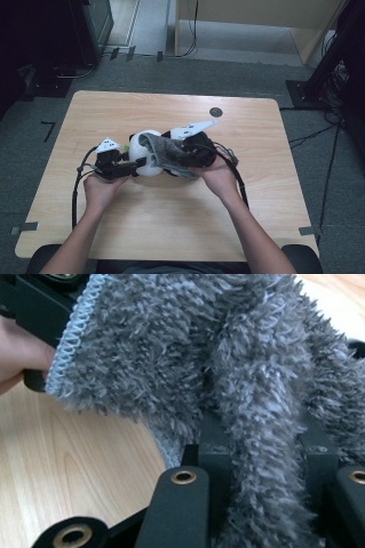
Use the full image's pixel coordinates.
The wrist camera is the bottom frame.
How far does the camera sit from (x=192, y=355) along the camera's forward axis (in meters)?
0.09

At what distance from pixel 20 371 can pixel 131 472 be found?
0.11 m

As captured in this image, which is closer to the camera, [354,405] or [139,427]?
[354,405]

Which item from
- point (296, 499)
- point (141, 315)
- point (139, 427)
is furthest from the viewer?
point (139, 427)

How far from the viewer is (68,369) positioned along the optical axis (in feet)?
0.32

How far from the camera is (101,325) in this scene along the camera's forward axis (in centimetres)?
9.4

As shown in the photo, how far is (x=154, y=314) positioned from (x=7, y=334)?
137 mm

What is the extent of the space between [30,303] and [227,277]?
12.0cm

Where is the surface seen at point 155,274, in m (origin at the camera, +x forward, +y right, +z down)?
(0.090, -0.007, -0.039)

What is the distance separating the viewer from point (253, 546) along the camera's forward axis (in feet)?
0.23

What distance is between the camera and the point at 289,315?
0.08 meters

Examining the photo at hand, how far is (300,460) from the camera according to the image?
0.07m

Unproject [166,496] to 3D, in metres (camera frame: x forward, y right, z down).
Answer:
(0.066, -0.003, 0.018)

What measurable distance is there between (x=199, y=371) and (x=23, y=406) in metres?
0.27

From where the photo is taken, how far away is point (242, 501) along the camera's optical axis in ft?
0.25

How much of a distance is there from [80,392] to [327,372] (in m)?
0.08

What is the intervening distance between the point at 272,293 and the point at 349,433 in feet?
0.16

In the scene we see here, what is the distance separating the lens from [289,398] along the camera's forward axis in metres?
0.08

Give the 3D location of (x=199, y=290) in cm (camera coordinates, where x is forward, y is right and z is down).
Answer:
(8.7, 0.5, -3.4)

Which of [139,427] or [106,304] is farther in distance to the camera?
[139,427]

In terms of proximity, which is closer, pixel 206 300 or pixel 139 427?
pixel 206 300

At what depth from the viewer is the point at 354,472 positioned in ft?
0.23

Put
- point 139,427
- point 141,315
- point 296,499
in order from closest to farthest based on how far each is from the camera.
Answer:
point 296,499, point 141,315, point 139,427
